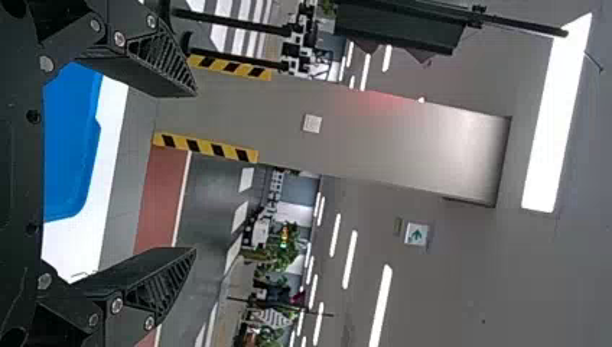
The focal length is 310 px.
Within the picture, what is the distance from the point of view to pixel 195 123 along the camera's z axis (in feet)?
7.657

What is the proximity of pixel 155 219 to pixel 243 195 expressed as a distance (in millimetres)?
4838

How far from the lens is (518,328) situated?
1.964 metres

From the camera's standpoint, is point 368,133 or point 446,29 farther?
point 368,133

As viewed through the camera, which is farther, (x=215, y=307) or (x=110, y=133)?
(x=215, y=307)

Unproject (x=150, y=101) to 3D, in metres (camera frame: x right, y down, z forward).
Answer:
(-1.103, -0.499, 2.204)

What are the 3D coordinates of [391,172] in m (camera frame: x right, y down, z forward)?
(0.651, 0.003, 2.383)

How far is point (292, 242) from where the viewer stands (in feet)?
33.023

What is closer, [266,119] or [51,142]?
[51,142]

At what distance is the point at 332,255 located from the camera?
28.779ft

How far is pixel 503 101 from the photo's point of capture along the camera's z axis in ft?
8.357

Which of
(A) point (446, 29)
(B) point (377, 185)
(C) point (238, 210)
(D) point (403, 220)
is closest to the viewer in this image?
(A) point (446, 29)

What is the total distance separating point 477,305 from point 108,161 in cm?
271.3

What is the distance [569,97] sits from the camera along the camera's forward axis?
1858 mm

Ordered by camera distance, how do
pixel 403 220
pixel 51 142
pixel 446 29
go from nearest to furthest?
pixel 51 142, pixel 446 29, pixel 403 220

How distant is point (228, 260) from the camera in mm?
7121

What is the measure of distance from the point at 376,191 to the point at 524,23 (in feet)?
14.607

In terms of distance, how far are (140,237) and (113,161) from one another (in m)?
2.357

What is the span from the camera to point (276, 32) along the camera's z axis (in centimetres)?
233.4

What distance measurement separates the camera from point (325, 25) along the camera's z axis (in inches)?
427.16

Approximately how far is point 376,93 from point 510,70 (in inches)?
46.13

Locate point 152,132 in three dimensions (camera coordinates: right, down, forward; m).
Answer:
(-1.146, -0.298, 2.312)

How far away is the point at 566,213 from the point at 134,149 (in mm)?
2707
